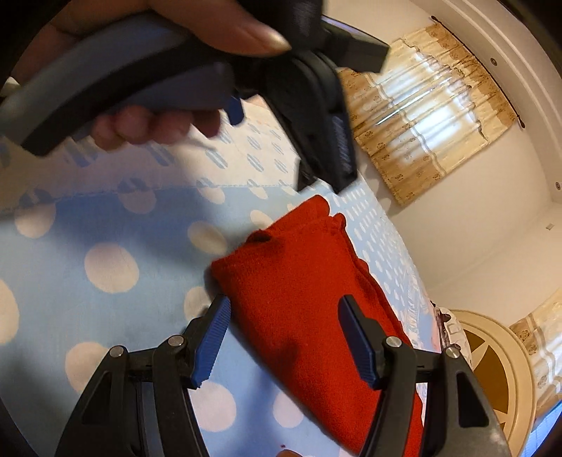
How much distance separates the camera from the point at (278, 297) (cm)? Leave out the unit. 14.5
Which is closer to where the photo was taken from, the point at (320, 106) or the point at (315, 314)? point at (320, 106)
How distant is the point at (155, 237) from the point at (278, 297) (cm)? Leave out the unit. 9.0
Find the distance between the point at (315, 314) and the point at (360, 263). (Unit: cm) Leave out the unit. 18.4
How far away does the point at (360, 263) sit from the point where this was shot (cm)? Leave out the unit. 31.7
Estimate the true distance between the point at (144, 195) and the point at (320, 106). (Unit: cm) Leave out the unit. 11.9
